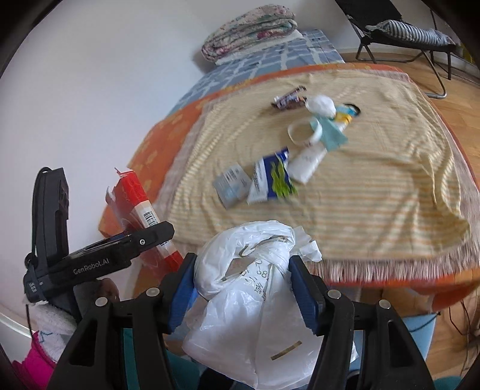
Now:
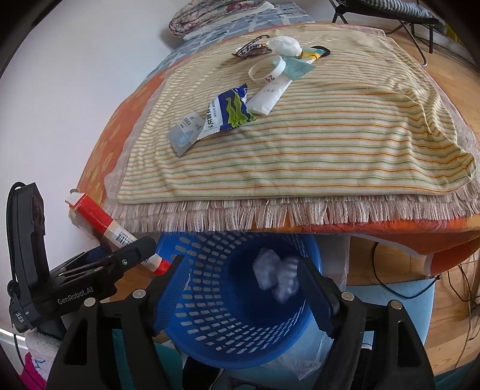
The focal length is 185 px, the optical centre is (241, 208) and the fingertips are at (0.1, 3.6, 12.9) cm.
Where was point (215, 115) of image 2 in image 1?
[261, 178]
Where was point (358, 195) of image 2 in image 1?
[367, 260]
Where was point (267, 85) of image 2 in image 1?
[305, 150]
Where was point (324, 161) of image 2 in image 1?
[345, 232]
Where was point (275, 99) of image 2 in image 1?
[312, 169]
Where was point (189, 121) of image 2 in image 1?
[234, 175]
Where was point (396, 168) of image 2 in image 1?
[400, 239]
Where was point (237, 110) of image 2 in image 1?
[281, 179]
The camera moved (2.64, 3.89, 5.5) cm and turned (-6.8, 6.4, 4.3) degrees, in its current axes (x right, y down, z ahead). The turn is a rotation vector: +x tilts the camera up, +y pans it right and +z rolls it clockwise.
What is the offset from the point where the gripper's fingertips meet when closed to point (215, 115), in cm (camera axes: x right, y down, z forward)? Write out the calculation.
Same point in image 1: (261, 178)
Lens distortion: too large to triangulate
Estimated depth ≈ 20.3 cm
Right of the camera ≈ -3.2 cm
Down from the camera ≈ -11.4 cm
Offset = (right, down, depth) - fingertips = (-3.2, -11.4, 20.3) - (0.1, 3.6, 12.9) = (-3.3, -15.0, 7.4) cm
Between the fingers? no
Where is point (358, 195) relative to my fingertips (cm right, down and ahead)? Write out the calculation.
Same point in image 1: (367, 260)
Lens distortion: too large to triangulate
Estimated depth ≈ 13.4 cm
Right of the camera ≈ 9.9 cm
Down from the camera ≈ -1.1 cm
Offset = (right, down, depth) - fingertips = (9.9, -1.1, 13.4) - (0.1, 3.6, 12.9) = (9.8, -4.7, 0.5) cm
Between the fingers? no
